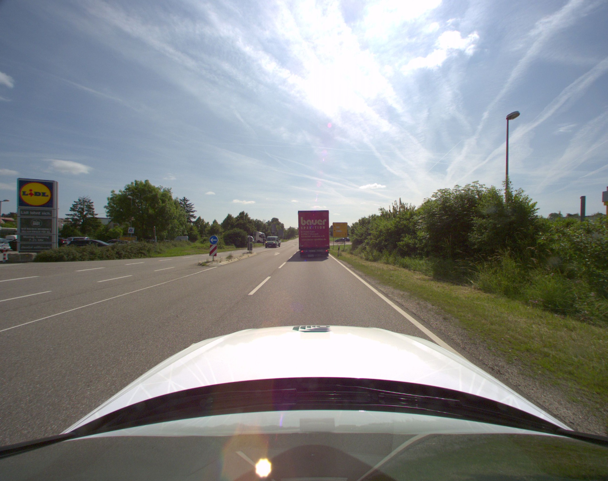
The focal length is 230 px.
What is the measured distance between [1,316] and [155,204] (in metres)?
25.1

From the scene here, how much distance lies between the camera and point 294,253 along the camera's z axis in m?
24.9

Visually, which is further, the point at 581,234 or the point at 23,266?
the point at 23,266

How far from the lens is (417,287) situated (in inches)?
283

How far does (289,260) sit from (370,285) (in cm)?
1029

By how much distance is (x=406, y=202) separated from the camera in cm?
2896

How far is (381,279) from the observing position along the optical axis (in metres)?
8.74

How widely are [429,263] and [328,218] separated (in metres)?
9.73

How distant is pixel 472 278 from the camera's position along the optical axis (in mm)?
7805

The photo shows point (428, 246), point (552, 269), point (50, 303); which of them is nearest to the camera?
point (50, 303)

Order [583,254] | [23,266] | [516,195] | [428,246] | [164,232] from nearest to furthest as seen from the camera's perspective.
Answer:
[583,254] < [516,195] < [428,246] < [23,266] < [164,232]

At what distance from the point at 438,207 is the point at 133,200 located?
29.5 meters

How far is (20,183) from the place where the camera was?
16.8 metres

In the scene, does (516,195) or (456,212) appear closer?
(516,195)

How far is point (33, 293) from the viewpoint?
6.85 metres

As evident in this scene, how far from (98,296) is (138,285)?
5.02 ft

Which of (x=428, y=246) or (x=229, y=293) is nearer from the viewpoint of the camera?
(x=229, y=293)

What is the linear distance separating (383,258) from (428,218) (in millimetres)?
5978

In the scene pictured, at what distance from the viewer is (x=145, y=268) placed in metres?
12.7

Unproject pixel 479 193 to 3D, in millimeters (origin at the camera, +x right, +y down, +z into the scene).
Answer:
(7242, -1909, 9650)

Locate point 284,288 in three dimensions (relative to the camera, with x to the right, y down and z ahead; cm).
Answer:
(-74, 153, 718)

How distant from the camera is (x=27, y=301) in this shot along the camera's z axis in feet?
19.3

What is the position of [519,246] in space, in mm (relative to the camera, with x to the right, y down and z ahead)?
(6523, 235, 7028)
